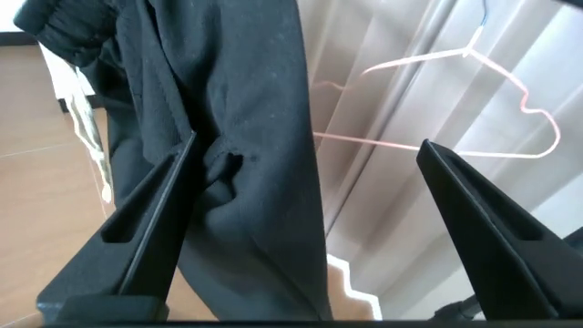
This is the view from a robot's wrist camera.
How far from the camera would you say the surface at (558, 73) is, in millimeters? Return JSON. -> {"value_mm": 579}
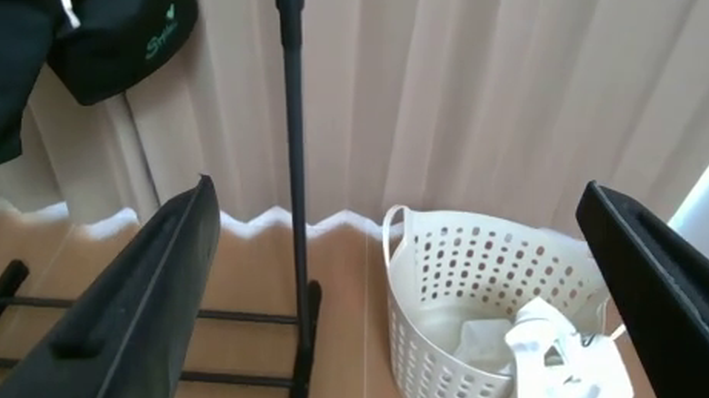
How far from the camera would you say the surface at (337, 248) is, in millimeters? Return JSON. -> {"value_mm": 1421}
